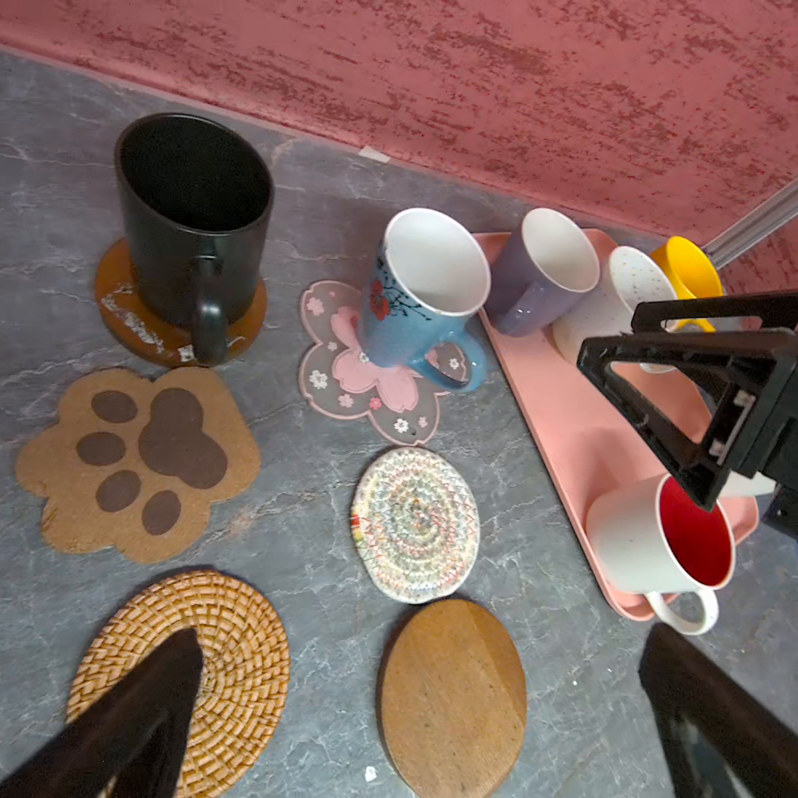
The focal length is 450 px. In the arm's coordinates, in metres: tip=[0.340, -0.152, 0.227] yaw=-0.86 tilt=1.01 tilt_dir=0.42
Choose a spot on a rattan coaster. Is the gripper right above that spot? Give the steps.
Rattan coaster: pixel (244, 664)
Spot straight below the gripper: (267, 652)
Error right in the picture ≈ -0.012 m
Error up in the picture ≈ -0.006 m
Picture right, in the arm's axes = (cos(yaw), sin(yaw)) = (cos(-0.86), sin(-0.86)) = (0.652, -0.758)
Picture up, in the arm's axes = (-sin(yaw), cos(yaw)) = (0.758, 0.652)
Move = error right × picture right + error up × picture up = -0.012 × (0.652, -0.758) + (-0.006) × (0.758, 0.652) = (-0.012, 0.005) m
Target = tip + move = (0.340, -0.152) + (-0.012, 0.005) = (0.328, -0.147) m
Distance to move = √((-0.012)² + 0.005²) = 0.013 m
Lined up (within 0.02 m)? 0.013 < 0.02, so yes
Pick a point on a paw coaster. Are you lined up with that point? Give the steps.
Paw coaster: pixel (137, 463)
Spot straight below the gripper: (267, 652)
Error right in the picture ≈ -0.090 m
Error up in the picture ≈ 0.096 m
Picture right, in the arm's axes = (cos(yaw), sin(yaw)) = (cos(-0.86), sin(-0.86)) = (0.652, -0.758)
Picture up, in the arm's axes = (-sin(yaw), cos(yaw)) = (0.758, 0.652)
Move = error right × picture right + error up × picture up = -0.090 × (0.652, -0.758) + 0.096 × (0.758, 0.652) = (0.014, 0.131) m
Target = tip + move = (0.340, -0.152) + (0.014, 0.131) = (0.354, -0.021) m
Distance to move = √(0.014² + 0.131²) = 0.132 m
Lined up (within 0.02 m)? 0.132 ≥ 0.02, so no
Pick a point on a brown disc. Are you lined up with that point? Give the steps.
Brown disc: pixel (119, 311)
Spot straight below the gripper: (267, 652)
Error right in the picture ≈ -0.123 m
Error up in the picture ≈ 0.188 m
Picture right, in the arm's axes = (cos(yaw), sin(yaw)) = (cos(-0.86), sin(-0.86)) = (0.652, -0.758)
Picture up, in the arm's axes = (-sin(yaw), cos(yaw)) = (0.758, 0.652)
Move = error right × picture right + error up × picture up = -0.123 × (0.652, -0.758) + 0.188 × (0.758, 0.652) = (0.062, 0.216) m
Target = tip + move = (0.340, -0.152) + (0.062, 0.216) = (0.402, 0.064) m
Distance to move = √(0.062² + 0.216²) = 0.225 m
Lined up (within 0.02 m)? 0.225 ≥ 0.02, so no
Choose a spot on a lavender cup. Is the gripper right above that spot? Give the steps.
Lavender cup: pixel (541, 276)
Spot straight below the gripper: (267, 652)
Error right in the picture ≈ 0.176 m
Error up in the picture ≈ 0.261 m
Picture right, in the arm's axes = (cos(yaw), sin(yaw)) = (cos(-0.86), sin(-0.86)) = (0.652, -0.758)
Picture up, in the arm's axes = (-sin(yaw), cos(yaw)) = (0.758, 0.652)
Move = error right × picture right + error up × picture up = 0.176 × (0.652, -0.758) + 0.261 × (0.758, 0.652) = (0.313, 0.037) m
Target = tip + move = (0.340, -0.152) + (0.313, 0.037) = (0.653, -0.115) m
Distance to move = √(0.313² + 0.037²) = 0.315 m
Lined up (within 0.02 m)? 0.315 ≥ 0.02, so no
